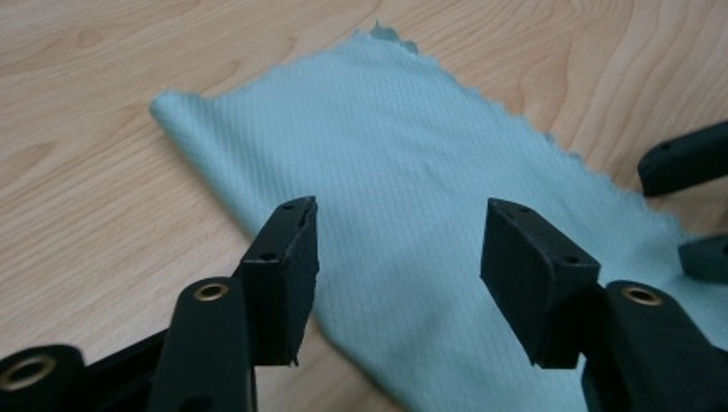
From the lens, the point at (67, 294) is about 4.5 in away.
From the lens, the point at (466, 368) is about 4.4 in away.
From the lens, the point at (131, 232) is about 5.0 in away.
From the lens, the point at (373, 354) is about 4.4 in away.
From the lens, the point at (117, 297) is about 4.6 in away.
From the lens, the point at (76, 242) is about 4.9 in away.
